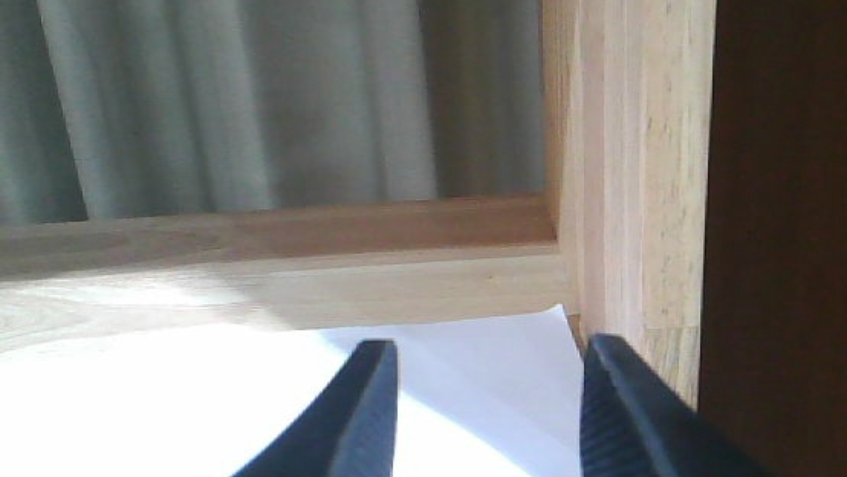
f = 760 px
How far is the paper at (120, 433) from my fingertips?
0.223 metres
